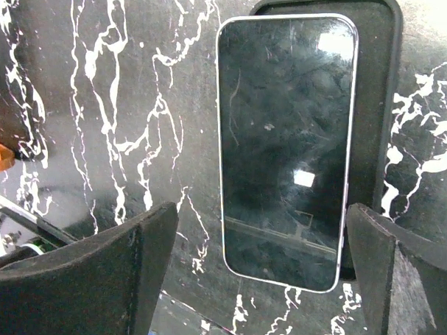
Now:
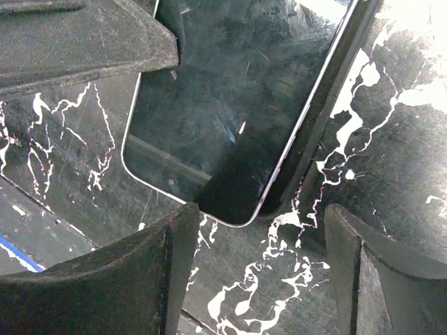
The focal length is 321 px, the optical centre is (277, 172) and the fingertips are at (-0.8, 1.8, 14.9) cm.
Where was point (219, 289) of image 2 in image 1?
out of view
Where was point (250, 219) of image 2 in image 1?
[334, 283]
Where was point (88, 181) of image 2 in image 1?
[192, 267]
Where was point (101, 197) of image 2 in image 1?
[204, 278]
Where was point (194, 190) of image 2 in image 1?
[285, 272]
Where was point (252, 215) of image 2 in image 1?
[334, 279]
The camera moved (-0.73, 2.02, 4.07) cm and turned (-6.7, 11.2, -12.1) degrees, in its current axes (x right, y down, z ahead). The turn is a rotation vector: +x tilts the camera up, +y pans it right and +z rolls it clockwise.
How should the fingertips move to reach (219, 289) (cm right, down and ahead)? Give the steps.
Match in image 1: out of view, so can't triangulate
Depth ~ 19.7 cm
Right of the camera = (x - centre x) * depth / focal length = (219 - 277) * 19.7 / 321 = -3.6 cm
Down from the camera = (y - centre y) * depth / focal length = (289 - 172) * 19.7 / 321 = 7.2 cm
Offset = (right, down, depth) - fingertips = (-3.6, 7.2, 19.7) - (-0.8, 1.8, 14.9) = (-2.8, 5.4, 4.8) cm
Between the fingers? no
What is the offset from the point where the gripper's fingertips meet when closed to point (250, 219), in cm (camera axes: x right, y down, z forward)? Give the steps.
Match in image 1: (334, 283)
Lens distortion: small
Corrected for the turn = (334, 283) rotated by (6.7, -11.2, 12.1) degrees = (251, 244)
Parallax in y = 244 - 219 = 25 px
Pixels from centre = 244 - 172 = 72 px
Depth = (focal length * move down - pixels from centre * move ahead) / parallax = (321 * 2.02 - 72 * 4.07) / 25 = (648.42 - 293.04) / 25 = 355.38 / 25 = 14.2 cm
Right of the camera = (x - centre x) * depth / focal length = (250 - 277) * 14.2 / 321 = -1.2 cm
Down from the camera = (y - centre y) * depth / focal length = (219 - 172) * 14.2 / 321 = 2.1 cm
Offset = (right, down, depth) - fingertips = (-1.2, 2.1, 14.2) - (-0.8, 1.8, 14.9) = (-0.4, 0.3, -0.7) cm
Between the fingers? yes
